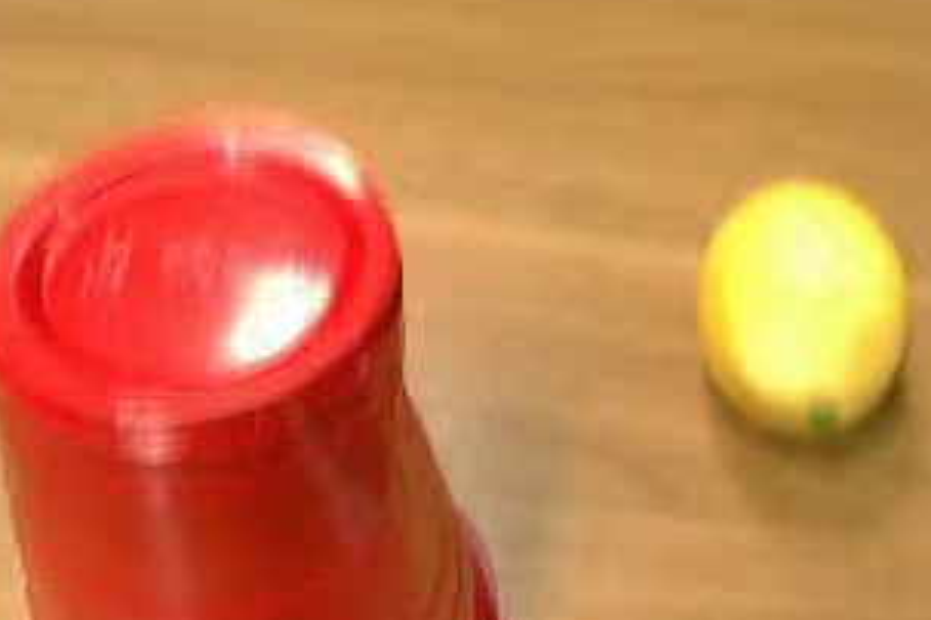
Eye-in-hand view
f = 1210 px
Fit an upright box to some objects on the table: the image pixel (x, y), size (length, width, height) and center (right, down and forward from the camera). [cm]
1. yellow lemon: [803, 311]; [5.3, 4.3, 4.7]; [7.7, 0.6, 28.6] cm

